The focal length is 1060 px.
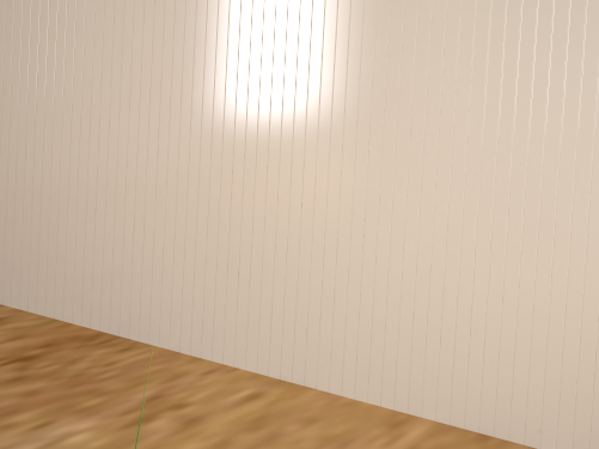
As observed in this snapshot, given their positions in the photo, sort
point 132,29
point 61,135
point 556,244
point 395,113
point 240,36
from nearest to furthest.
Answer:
point 556,244
point 395,113
point 240,36
point 132,29
point 61,135

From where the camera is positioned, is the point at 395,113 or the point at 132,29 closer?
the point at 395,113

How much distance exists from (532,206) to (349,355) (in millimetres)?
850

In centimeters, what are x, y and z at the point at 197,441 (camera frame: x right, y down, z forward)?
(-30, 63, 326)

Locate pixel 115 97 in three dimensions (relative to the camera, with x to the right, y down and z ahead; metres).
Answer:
(-0.71, -0.49, 4.11)

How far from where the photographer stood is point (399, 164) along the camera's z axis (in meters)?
3.44

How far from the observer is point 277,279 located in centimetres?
377

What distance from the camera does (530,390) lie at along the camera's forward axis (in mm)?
3288

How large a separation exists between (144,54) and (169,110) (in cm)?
24

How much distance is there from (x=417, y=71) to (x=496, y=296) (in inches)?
29.5

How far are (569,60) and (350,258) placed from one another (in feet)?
3.31

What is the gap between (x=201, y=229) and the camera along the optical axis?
155 inches

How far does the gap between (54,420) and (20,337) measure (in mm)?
876

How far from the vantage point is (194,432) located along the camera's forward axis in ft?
10.9

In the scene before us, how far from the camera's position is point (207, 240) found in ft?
12.9

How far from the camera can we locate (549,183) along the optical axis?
3.16m

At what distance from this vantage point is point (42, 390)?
11.9 feet

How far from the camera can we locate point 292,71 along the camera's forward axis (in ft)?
11.9

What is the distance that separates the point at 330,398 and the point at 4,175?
1.77 meters

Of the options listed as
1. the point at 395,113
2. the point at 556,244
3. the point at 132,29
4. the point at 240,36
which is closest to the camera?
the point at 556,244

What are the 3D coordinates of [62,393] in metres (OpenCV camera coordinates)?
(-0.77, 0.54, 3.61)

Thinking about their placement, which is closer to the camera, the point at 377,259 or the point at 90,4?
the point at 377,259

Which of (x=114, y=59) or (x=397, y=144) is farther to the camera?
(x=114, y=59)
